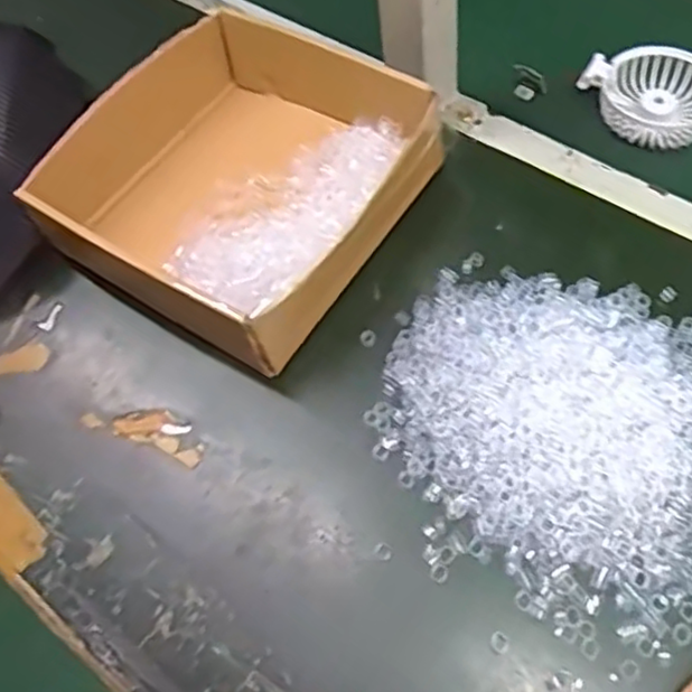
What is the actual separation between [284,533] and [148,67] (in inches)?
13.14

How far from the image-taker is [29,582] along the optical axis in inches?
16.48

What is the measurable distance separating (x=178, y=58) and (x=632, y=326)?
1.210 ft

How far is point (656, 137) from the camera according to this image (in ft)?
1.729

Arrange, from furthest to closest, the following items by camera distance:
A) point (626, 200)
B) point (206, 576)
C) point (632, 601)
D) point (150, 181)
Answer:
1. point (150, 181)
2. point (626, 200)
3. point (206, 576)
4. point (632, 601)

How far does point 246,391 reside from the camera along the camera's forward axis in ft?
1.502

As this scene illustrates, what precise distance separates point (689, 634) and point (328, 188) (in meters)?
0.328

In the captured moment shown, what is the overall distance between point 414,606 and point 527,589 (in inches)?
2.27

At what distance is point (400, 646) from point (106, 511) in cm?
17.9

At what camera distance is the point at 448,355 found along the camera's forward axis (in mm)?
431

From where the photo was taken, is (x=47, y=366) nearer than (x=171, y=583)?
No

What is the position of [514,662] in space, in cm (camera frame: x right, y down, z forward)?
(8.2, 15.1, 36.3)

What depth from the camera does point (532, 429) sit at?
391mm

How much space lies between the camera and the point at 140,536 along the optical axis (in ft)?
1.386

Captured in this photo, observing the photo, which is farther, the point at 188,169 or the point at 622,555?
the point at 188,169

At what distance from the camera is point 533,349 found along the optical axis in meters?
0.413

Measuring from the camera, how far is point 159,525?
1.394 ft

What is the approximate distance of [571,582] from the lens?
1.227ft

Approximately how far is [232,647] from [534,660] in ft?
0.491

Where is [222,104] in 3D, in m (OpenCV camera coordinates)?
(-0.096, -0.189, 0.568)

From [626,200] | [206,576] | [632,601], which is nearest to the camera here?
[632,601]

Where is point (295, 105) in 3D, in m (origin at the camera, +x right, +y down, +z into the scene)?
(-0.041, -0.193, 0.579)
